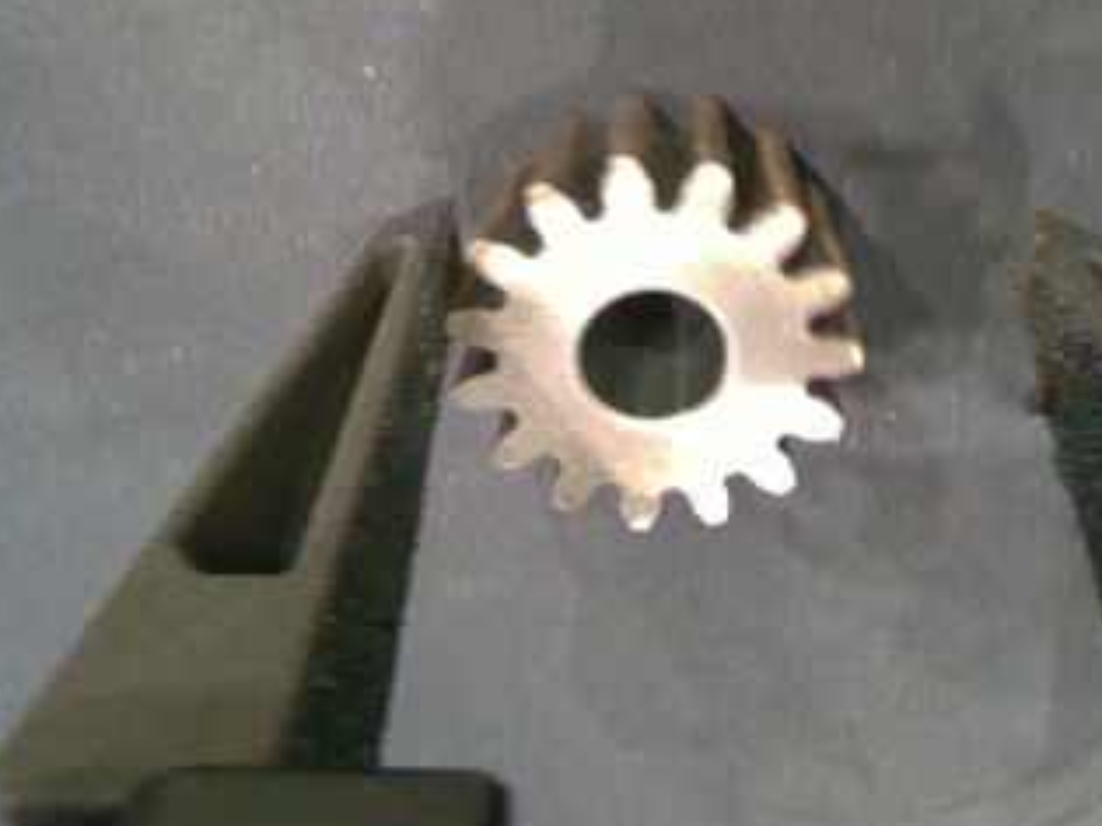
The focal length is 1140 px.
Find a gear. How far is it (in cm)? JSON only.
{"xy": [655, 365], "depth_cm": 12.6}
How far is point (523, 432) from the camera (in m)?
0.12
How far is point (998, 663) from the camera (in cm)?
16.0
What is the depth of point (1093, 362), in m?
0.10
